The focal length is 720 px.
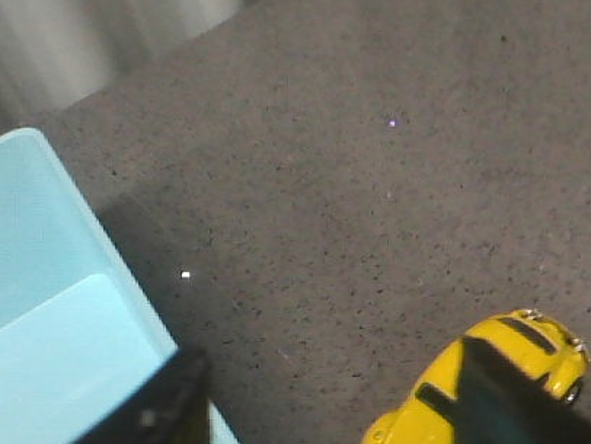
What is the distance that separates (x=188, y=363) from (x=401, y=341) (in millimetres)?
257

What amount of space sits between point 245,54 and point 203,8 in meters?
0.063

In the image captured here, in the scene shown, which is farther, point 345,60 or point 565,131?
point 345,60

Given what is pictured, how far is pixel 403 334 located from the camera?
0.350m

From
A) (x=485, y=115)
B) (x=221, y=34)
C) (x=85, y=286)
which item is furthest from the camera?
(x=221, y=34)

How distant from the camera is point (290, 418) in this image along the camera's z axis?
33.1 centimetres

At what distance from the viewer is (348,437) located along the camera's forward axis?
31.9 cm

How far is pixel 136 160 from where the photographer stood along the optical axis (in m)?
0.486

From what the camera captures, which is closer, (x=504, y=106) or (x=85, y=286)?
(x=85, y=286)

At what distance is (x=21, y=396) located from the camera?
36.1 centimetres

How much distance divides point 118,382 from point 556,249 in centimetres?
23.0

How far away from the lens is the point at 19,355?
1.237ft

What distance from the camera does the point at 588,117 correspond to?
0.429 metres

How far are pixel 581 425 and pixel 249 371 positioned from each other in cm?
27.4

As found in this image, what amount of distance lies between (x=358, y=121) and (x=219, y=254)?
133mm

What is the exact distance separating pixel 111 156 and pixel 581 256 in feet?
1.012

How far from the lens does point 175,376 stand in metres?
0.097

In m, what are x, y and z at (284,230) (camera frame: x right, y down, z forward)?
(-0.006, 0.005, 0.414)

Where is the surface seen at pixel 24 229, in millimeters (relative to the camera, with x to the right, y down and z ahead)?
(-133, 4, 360)

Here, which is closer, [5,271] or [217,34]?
[5,271]

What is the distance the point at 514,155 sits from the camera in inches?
16.53

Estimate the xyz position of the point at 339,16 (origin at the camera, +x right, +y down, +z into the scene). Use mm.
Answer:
(35, -161, 563)

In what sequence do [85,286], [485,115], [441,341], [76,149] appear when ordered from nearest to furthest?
[441,341] < [85,286] < [485,115] < [76,149]
